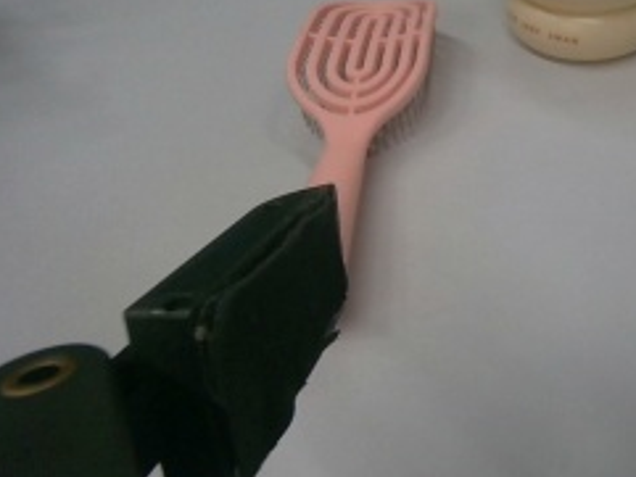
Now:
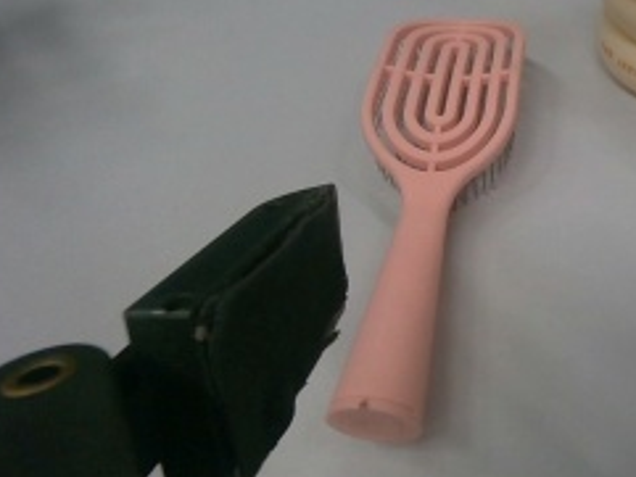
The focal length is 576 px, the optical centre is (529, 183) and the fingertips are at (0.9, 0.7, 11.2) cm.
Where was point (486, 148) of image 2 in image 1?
[400, 92]
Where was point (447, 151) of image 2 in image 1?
[365, 97]
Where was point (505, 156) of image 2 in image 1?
[422, 106]
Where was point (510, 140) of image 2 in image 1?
[424, 88]
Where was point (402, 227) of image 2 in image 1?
[322, 163]
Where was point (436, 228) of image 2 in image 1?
[354, 160]
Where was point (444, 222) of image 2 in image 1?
[362, 155]
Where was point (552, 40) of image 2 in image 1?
[467, 20]
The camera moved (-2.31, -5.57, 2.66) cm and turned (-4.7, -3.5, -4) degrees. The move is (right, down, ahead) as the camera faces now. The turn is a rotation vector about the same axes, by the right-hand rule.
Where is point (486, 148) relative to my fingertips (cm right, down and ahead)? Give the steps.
In image 1: (400, 92)
Lens distortion: small
With the camera's turn undone = (400, 92) rotated by (4.7, 3.5, 4) degrees = (443, 37)
Parallax in y = 37 - 148 = -111 px
Pixels from centre = 37 - 183 = -146 px
Depth = (focal length × move down - pixels from centre × move ahead) / parallax = (576 × (-5.57) - (-146) × 2.66) / (-111) = (-3208.32 - (-388.36)) / (-111) = -2819.96 / (-111) = 25.4 cm
Right of the camera = (x - centre x) × depth / focal length = (486 - 529) × 25.4 / 576 = -1.9 cm
Down from the camera = (y - centre y) × depth / focal length = (148 - 183) × 25.4 / 576 = -1.5 cm
From the fingertips = (right, down, depth) - fingertips = (-1.9, -1.5, 25.4) - (0.9, 0.7, 11.2) = (-2.8, -2.2, 14.2) cm
Would the fingertips close on that exact spot? no
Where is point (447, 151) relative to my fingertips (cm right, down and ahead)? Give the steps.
In image 1: (365, 97)
Lens distortion: small
With the camera's turn undone = (365, 97) rotated by (4.7, 3.5, 4) degrees = (408, 40)
Parallax in y = 40 - 151 = -111 px
Pixels from centre = 40 - 183 = -143 px
Depth = (focal length × move down - pixels from centre × move ahead) / parallax = (576 × (-5.57) - (-143) × 2.66) / (-111) = (-3208.32 - (-380.38)) / (-111) = -2827.94 / (-111) = 25.5 cm
Right of the camera = (x - centre x) × depth / focal length = (447 - 529) × 25.5 / 576 = -3.6 cm
Down from the camera = (y - centre y) × depth / focal length = (151 - 183) × 25.5 / 576 = -1.4 cm
From the fingertips = (right, down, depth) - fingertips = (-3.6, -1.4, 25.5) - (0.9, 0.7, 11.2) = (-4.5, -2.1, 14.3) cm
Would the fingertips close on that exact spot? no
